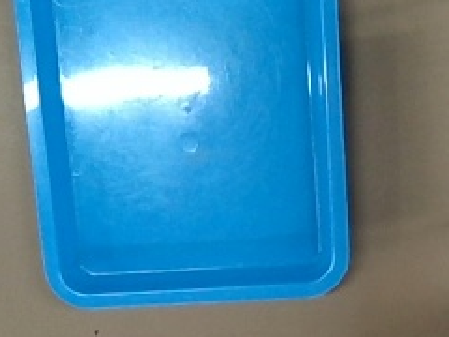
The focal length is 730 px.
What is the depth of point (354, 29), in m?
0.610
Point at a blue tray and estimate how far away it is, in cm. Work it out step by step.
Location: (180, 58)
Opposite edges: (26, 107), (340, 88)
Span in the image = sqrt((340 - 26)**2 + (107 - 88)**2) = 315 px
True span ~ 26.3 cm
Distance = focal length * true span / span in the image = 730 * 26.3 / 315 = 60.9 cm
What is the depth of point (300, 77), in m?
0.618
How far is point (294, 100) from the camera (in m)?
0.622
